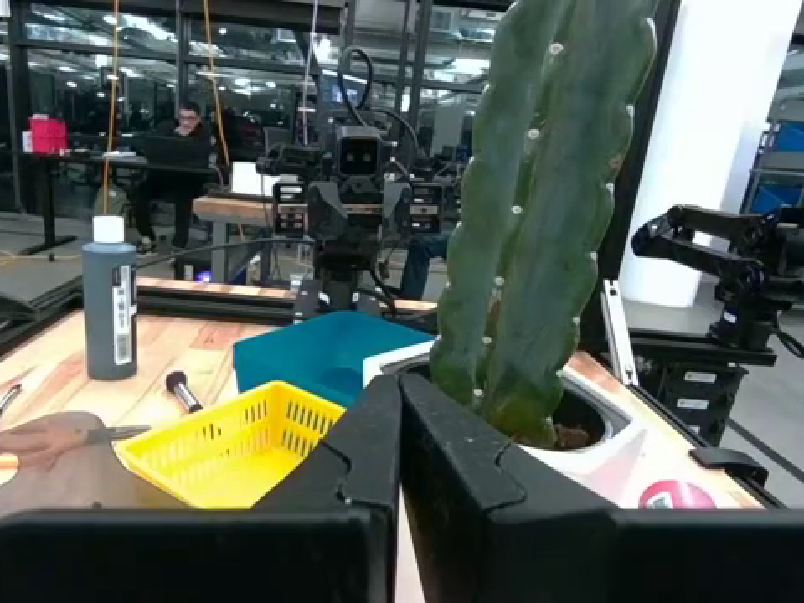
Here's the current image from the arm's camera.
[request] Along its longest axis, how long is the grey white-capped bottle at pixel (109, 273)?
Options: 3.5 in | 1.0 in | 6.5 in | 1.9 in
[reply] 6.5 in
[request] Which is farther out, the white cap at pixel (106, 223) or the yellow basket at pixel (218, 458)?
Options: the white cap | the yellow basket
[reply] the white cap
